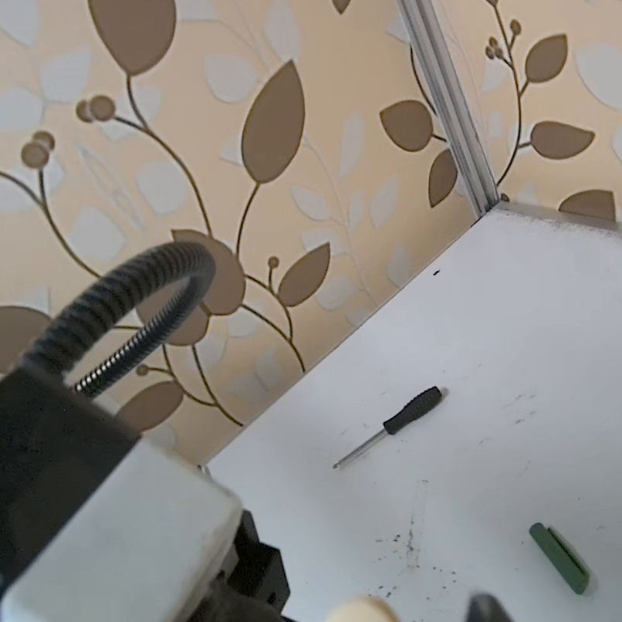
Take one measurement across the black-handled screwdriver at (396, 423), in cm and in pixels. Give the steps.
Real size: about 12.9 cm
Opposite edges: (349, 462), (440, 389)
Size in the image = sqrt((440 - 349)^2 + (462 - 389)^2) = 117 px
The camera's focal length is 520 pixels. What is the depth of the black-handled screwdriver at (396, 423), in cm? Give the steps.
Distance = focal length * real size / size in the image = 520 * 12.9 / 117 = 57.3 cm
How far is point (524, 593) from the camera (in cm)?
40.3
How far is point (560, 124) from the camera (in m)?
0.67
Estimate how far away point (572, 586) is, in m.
0.38
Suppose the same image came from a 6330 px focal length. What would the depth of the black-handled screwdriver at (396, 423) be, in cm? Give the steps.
Distance = focal length * real size / size in the image = 6330 * 12.9 / 117 = 697.9 cm
